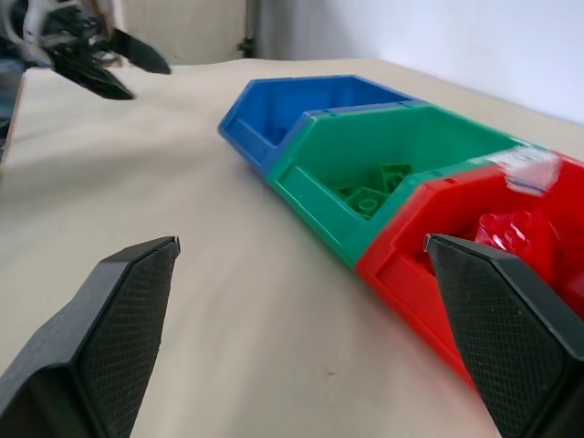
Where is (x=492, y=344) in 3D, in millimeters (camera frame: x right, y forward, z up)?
(42, 72, -25)

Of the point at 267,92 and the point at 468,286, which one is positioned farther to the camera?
the point at 267,92

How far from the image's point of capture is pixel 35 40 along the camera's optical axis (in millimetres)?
293

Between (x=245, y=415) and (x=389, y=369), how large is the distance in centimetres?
8.2

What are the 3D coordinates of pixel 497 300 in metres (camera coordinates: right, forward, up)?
(0.042, 0.070, -0.016)

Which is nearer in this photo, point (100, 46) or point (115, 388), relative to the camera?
point (115, 388)

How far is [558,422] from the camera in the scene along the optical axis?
0.058 meters

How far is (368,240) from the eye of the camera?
0.717 feet

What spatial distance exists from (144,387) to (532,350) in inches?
3.01

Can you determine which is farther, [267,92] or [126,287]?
[267,92]

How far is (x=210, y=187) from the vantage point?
0.337 m

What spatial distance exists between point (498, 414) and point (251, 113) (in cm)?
35.0

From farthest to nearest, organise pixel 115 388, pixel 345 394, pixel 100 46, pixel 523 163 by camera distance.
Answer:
pixel 100 46 → pixel 523 163 → pixel 345 394 → pixel 115 388

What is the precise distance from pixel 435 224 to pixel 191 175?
23.3cm

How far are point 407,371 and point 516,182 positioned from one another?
0.149 metres

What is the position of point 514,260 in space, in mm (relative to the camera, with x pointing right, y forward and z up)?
(49, 76, -9)

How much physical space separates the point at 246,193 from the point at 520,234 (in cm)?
21.7

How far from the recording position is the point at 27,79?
22.31 inches

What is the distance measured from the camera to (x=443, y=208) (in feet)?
0.700

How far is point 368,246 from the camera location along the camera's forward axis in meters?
0.217

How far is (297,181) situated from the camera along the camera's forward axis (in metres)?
0.276

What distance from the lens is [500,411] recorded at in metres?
0.069

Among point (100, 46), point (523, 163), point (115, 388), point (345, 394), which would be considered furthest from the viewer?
point (100, 46)
